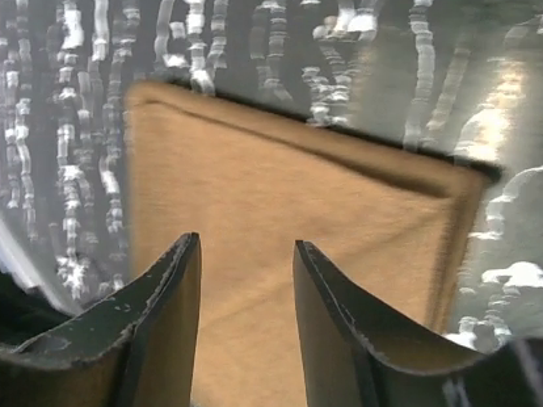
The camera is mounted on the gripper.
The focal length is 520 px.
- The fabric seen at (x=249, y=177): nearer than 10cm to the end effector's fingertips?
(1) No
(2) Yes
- (1)
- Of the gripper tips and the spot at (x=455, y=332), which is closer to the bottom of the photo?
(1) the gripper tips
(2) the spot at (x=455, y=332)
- (2)
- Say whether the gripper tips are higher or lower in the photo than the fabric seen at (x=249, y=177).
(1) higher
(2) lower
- (2)
